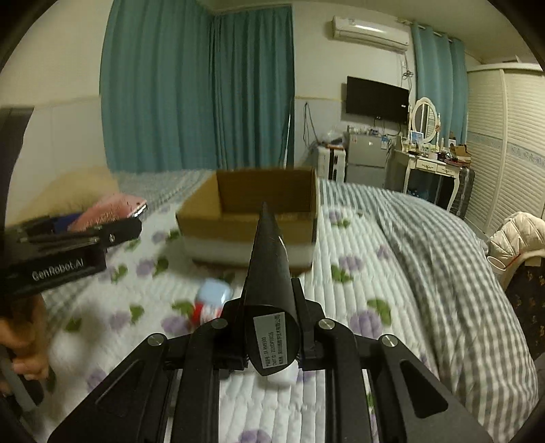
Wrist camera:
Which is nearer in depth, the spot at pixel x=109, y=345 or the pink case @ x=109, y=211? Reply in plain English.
Comparing how far the spot at pixel x=109, y=345 and the pink case @ x=109, y=211 are from the camera, the nearer is the pink case @ x=109, y=211.
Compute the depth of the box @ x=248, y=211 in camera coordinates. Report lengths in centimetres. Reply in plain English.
The box @ x=248, y=211 is at a depth of 49.3cm.
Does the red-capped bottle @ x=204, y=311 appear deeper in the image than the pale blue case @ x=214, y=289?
nope
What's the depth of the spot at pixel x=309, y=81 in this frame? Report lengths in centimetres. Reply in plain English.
From where the picture was taken, the spot at pixel x=309, y=81 is about 183.6cm away.
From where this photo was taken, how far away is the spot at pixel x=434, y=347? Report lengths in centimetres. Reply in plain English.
In camera coordinates, the spot at pixel x=434, y=347 has a depth of 17.4cm.
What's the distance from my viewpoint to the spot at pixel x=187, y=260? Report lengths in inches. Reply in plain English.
The spot at pixel x=187, y=260 is at a depth of 14.7in.
